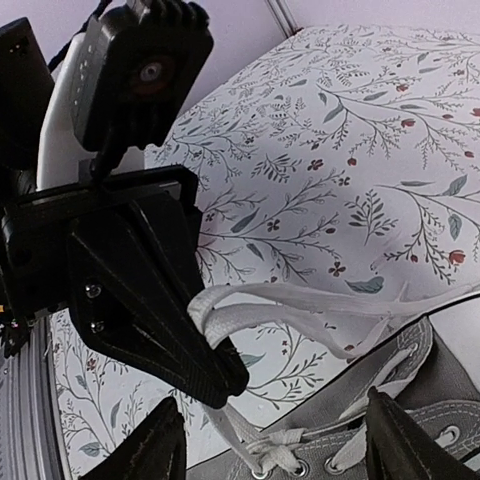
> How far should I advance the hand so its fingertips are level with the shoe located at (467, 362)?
~30 millimeters.
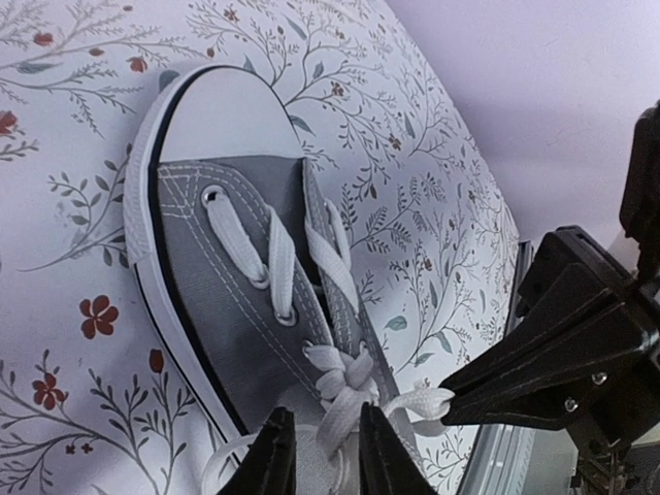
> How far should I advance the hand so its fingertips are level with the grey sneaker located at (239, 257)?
~43 millimeters.
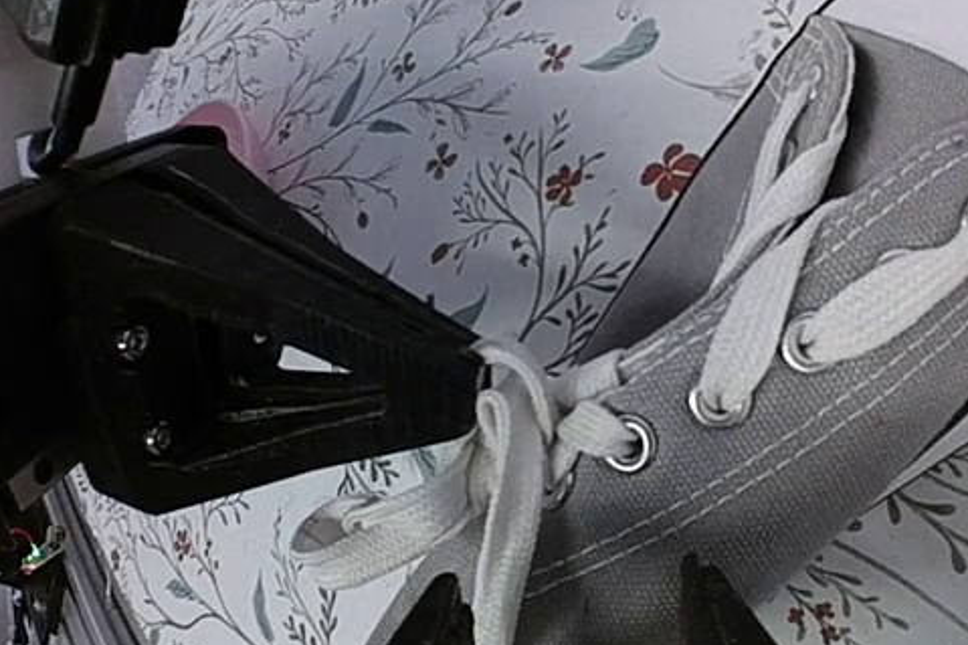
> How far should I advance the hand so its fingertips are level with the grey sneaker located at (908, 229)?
~24 millimeters.
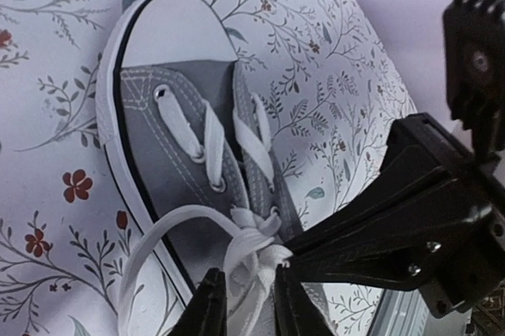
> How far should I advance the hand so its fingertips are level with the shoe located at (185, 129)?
~56 millimeters.
